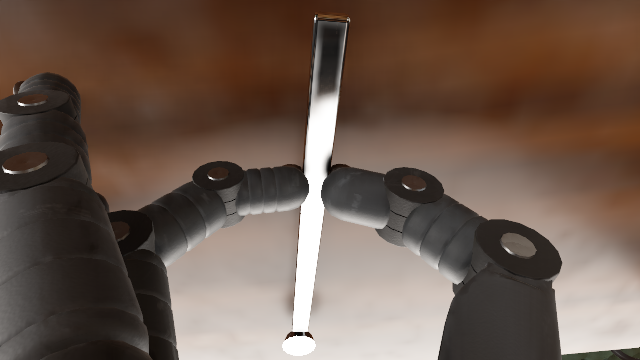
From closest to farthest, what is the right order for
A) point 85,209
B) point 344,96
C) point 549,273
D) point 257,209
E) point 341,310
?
point 85,209, point 549,273, point 257,209, point 344,96, point 341,310

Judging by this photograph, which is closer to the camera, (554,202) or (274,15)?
(274,15)

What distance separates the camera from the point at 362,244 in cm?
18.8

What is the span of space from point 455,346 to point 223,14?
0.395 feet

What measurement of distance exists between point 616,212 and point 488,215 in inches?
2.65

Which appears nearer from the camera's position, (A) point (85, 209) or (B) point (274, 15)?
(A) point (85, 209)

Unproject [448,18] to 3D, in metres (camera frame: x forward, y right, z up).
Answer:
(0.122, 0.046, 0.057)

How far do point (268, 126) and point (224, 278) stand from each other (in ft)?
0.341

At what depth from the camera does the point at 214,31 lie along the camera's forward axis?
12.3 cm

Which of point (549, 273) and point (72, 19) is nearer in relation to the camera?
point (549, 273)

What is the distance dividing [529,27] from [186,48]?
0.125 m

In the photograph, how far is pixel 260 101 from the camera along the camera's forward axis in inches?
5.45

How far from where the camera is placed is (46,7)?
11.7 centimetres

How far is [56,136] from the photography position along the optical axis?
7.8 centimetres

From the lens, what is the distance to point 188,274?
19.9 centimetres

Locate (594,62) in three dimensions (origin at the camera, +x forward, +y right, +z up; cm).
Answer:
(13.3, 10.6, 4.5)

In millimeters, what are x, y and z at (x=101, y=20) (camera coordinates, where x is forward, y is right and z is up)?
(120, -76, 55)

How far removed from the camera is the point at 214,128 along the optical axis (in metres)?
0.145

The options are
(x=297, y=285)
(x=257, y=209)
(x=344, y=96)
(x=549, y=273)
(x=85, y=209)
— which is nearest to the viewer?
(x=85, y=209)

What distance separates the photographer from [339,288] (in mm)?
210

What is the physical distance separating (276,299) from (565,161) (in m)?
0.172

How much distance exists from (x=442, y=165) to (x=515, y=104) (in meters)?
0.038

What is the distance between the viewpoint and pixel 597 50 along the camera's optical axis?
0.428 feet
